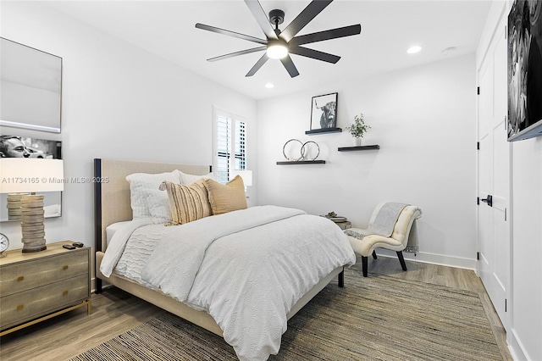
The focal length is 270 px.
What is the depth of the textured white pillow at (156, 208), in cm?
273.6
